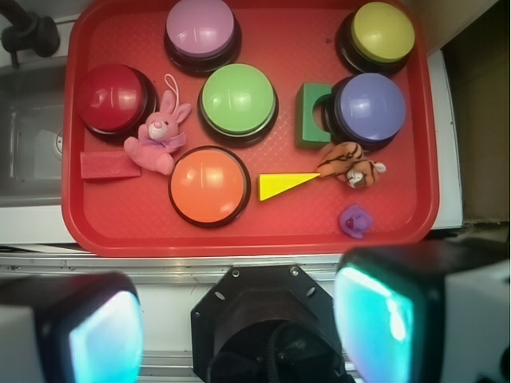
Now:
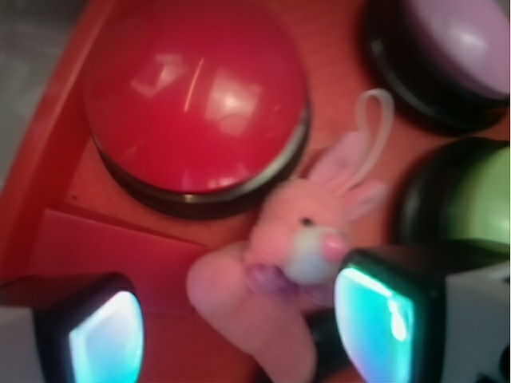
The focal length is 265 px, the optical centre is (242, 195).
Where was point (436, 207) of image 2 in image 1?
[201, 103]
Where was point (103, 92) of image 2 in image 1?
[84, 109]
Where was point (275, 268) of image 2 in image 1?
[147, 136]
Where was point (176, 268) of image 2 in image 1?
[129, 158]
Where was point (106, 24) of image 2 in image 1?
[75, 87]
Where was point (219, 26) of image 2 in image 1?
[110, 76]
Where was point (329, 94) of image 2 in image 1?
[163, 80]
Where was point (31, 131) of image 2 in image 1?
[65, 132]
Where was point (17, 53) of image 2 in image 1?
[42, 109]
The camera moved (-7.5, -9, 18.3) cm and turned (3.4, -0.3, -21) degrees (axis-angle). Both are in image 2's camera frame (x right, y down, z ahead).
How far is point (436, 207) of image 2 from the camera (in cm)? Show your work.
Same point in image 1: (201, 103)
Lens distortion: too large to triangulate
Depth: about 8.8 cm
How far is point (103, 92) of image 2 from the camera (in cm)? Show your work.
Same point in image 1: (84, 109)
Lens distortion: too large to triangulate
Depth: about 7.9 cm
